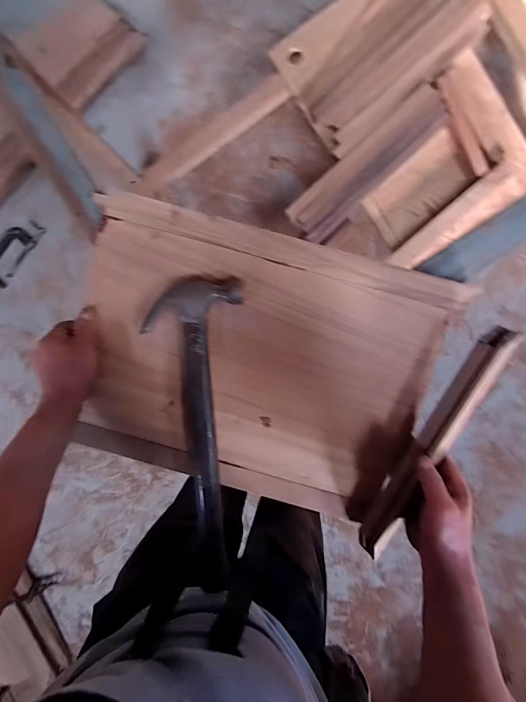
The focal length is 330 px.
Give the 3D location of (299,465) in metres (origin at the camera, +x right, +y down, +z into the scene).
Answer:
(0.051, 0.157, 0.451)

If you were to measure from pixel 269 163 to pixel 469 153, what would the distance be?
0.588 metres

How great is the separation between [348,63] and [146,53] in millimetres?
727

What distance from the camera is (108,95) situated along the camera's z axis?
3.667 feet

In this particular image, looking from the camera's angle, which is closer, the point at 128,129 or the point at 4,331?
the point at 128,129

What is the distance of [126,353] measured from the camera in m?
0.440

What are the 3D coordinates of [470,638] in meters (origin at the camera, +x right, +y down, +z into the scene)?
(0.205, 0.282, 0.324)

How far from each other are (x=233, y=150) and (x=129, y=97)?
1.421ft

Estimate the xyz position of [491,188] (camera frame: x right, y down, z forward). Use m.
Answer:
(0.598, -0.424, 0.860)

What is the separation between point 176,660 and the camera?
0.276m

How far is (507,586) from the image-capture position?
117.7cm

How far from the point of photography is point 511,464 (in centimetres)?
114.0

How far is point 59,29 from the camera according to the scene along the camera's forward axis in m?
1.035

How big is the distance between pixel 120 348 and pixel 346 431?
0.322m

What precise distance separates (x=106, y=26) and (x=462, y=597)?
1676 mm

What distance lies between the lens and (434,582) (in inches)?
14.21

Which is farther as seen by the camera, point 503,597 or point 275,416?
point 503,597

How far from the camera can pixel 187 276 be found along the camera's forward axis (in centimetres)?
42.7

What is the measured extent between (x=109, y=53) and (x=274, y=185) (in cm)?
69.7

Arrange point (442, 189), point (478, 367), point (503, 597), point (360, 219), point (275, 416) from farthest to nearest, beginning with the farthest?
point (503, 597)
point (360, 219)
point (442, 189)
point (275, 416)
point (478, 367)

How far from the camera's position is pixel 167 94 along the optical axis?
1166 millimetres

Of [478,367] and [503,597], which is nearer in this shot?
[478,367]

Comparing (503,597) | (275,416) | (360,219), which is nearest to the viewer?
(275,416)
